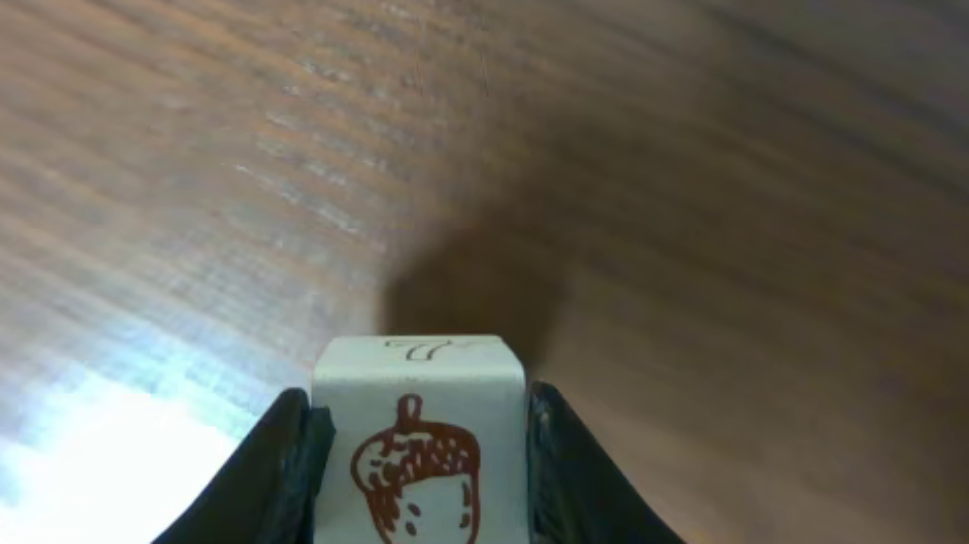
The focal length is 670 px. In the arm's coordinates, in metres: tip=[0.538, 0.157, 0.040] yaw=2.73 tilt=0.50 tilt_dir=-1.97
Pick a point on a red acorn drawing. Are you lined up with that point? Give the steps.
Red acorn drawing: pixel (417, 462)
Where the gripper would land: (406, 446)
Offset right in the image ≈ 0.002 m
Offset up in the image ≈ -0.001 m
Image right, in the arm's axes = (cos(yaw), sin(yaw)) = (cos(2.73), sin(2.73)) = (-0.916, 0.400)
Image up, in the arm's axes = (-sin(yaw), cos(yaw)) = (-0.400, -0.916)
Move = offset right × image right + offset up × image up = 0.002 × (-0.916, 0.400) + (-0.001) × (-0.400, -0.916) = (-0.001, 0.002) m
Target = tip + move = (0.538, 0.157) + (-0.001, 0.002) = (0.537, 0.159) m
Distance to move = √((-0.001)² + 0.002²) = 0.002 m
Lined up (within 0.02 m)? 0.002 < 0.02, so yes
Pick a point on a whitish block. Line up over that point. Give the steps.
Whitish block: pixel (421, 512)
Where the gripper would land: (406, 446)
Offset right in the image ≈ 0.001 m
Offset up in the image ≈ -0.008 m
Image right, in the arm's axes = (cos(yaw), sin(yaw)) = (cos(2.73), sin(2.73)) = (-0.916, 0.400)
Image up, in the arm's axes = (-sin(yaw), cos(yaw)) = (-0.400, -0.916)
Move = offset right × image right + offset up × image up = 0.001 × (-0.916, 0.400) + (-0.008) × (-0.400, -0.916) = (0.002, 0.008) m
Target = tip + move = (0.538, 0.157) + (0.002, 0.008) = (0.540, 0.165) m
Distance to move = √(0.002² + 0.008²) = 0.008 m
Lined up to begin with (within 0.02 m)? 0.008 < 0.02, so yes
